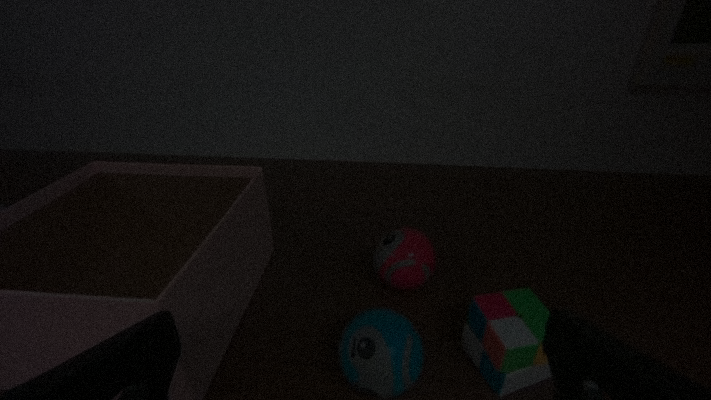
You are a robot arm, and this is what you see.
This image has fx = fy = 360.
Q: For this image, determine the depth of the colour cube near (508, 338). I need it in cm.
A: 24.3
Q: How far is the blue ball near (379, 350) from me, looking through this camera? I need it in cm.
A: 23.2
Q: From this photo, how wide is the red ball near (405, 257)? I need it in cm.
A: 5.7
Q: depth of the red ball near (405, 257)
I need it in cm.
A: 32.7
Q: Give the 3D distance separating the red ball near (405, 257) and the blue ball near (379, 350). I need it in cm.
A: 10.9
